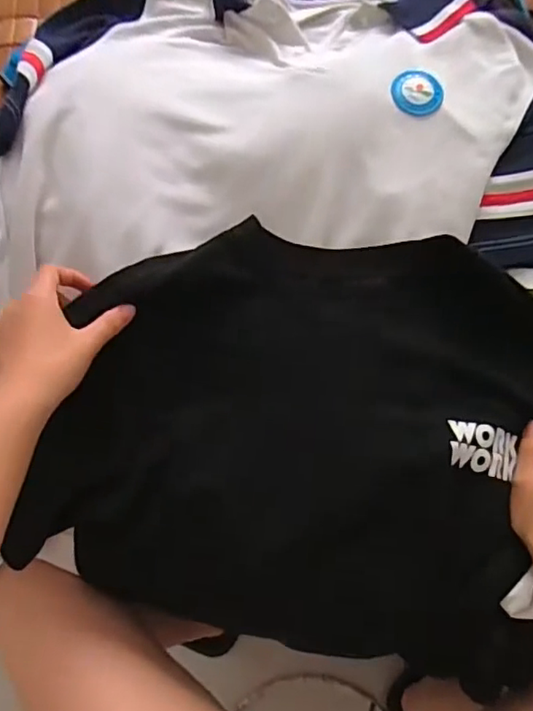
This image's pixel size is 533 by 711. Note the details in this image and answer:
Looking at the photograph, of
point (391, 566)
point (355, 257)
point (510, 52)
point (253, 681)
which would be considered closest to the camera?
point (391, 566)

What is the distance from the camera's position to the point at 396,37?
601 millimetres

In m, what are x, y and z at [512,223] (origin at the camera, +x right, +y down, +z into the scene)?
(0.229, -0.118, 0.539)

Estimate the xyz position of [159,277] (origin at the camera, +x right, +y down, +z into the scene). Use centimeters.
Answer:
(-9.2, -6.4, 50.1)

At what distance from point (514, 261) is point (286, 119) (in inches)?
9.71

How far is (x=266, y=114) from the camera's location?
0.554m

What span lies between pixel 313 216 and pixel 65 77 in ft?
0.845

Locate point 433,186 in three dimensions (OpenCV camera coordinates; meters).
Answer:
(0.155, -0.151, 0.542)

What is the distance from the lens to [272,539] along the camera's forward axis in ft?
1.611

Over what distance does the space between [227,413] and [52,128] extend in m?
0.294

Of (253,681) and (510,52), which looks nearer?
(510,52)

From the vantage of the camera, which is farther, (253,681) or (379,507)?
(253,681)

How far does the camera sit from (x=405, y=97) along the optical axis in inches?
21.93

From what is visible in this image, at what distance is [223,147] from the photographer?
543mm

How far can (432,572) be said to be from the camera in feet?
1.517

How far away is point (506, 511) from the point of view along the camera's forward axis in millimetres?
490

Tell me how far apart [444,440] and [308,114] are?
0.322 metres

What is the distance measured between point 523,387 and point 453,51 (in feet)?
1.082

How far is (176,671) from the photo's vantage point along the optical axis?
501 mm

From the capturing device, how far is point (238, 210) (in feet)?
1.753

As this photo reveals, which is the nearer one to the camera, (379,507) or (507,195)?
(379,507)

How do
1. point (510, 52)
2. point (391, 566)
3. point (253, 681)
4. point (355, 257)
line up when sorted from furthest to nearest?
point (253, 681)
point (510, 52)
point (355, 257)
point (391, 566)

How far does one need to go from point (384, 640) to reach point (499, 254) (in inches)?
14.24
